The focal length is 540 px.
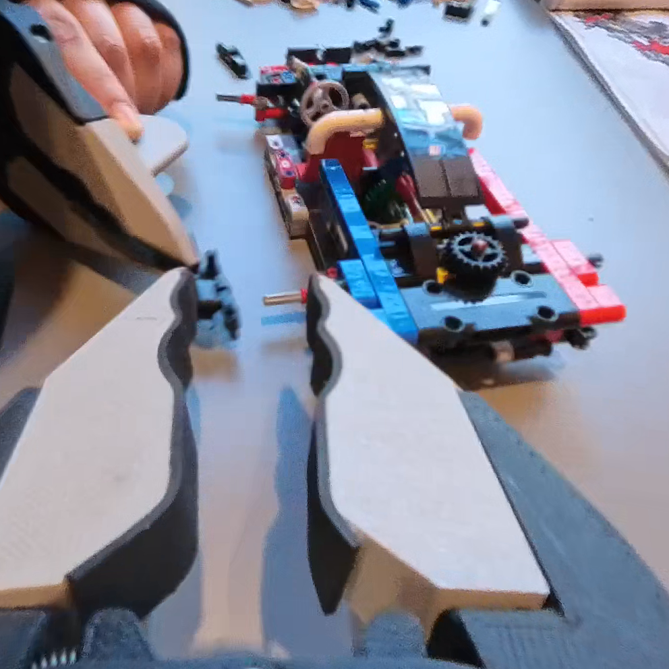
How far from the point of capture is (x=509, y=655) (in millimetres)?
61

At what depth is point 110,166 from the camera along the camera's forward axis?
193 millimetres

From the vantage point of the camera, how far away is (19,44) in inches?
7.18

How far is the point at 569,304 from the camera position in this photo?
19.4 cm

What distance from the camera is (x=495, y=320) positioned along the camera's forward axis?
18.5cm

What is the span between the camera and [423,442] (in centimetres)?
8.7

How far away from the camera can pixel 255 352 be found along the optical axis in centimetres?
22.2
